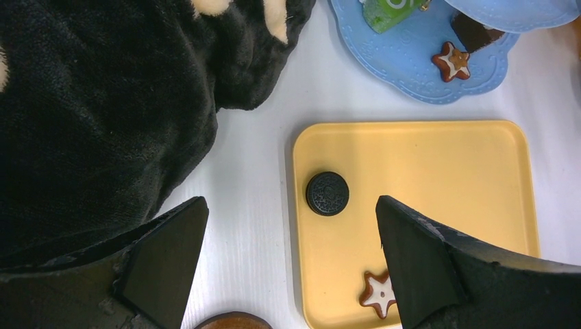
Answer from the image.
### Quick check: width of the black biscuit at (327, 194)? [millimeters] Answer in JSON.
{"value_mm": 47}

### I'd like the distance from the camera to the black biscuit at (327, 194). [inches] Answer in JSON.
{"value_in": 12.1}

